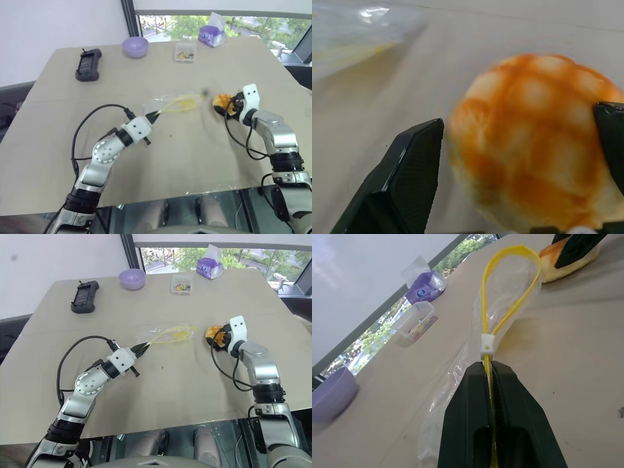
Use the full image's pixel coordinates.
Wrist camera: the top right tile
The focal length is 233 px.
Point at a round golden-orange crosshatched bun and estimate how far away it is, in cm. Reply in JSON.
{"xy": [538, 141], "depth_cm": 8.2}
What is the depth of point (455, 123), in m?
0.094
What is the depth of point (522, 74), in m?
0.093
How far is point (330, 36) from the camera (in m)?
0.162
